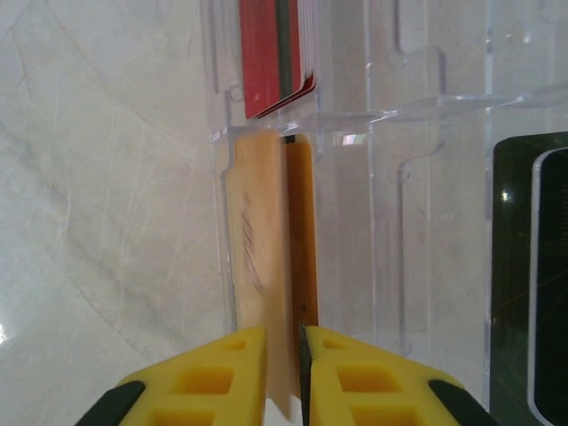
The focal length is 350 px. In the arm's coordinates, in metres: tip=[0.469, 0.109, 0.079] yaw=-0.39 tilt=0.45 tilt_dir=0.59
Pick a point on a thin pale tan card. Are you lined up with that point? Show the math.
Thin pale tan card: pixel (257, 257)
Going straight down, the gripper lands at: (281, 338)
Gap right in the image ≈ -0.003 m
Gap up in the image ≈ 0.020 m
Image right, in the arm's axes = (cos(yaw), sin(yaw)) = (cos(-0.39), sin(-0.39)) = (0.925, -0.380)
Image up, in the arm's axes = (-sin(yaw), cos(yaw)) = (0.380, 0.925)
Move = gap right · image right + gap up · image up = -0.003 · (0.925, -0.380) + 0.020 · (0.380, 0.925) = (0.005, 0.020) m
Goal = tip + move = (0.469, 0.109) + (0.005, 0.020) = (0.474, 0.129) m
Distance to move = √(0.005² + 0.020²) = 0.021 m
Lined up (within 0.02 m)? 0.021 ≥ 0.02, so no
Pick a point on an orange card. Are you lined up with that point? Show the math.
Orange card: pixel (304, 230)
Going straight down, the gripper lands at: (281, 338)
Gap right in the image ≈ 0.008 m
Gap up in the image ≈ 0.029 m
Image right, in the arm's axes = (cos(yaw), sin(yaw)) = (cos(-0.39), sin(-0.39)) = (0.925, -0.380)
Image up, in the arm's axes = (-sin(yaw), cos(yaw)) = (0.380, 0.925)
Move = gap right · image right + gap up · image up = 0.008 · (0.925, -0.380) + 0.029 · (0.380, 0.925) = (0.018, 0.024) m
Goal = tip + move = (0.469, 0.109) + (0.018, 0.024) = (0.487, 0.133) m
Distance to move = √(0.018² + 0.024²) = 0.030 m
Lined up (within 0.02 m)? 0.030 ≥ 0.02, so no
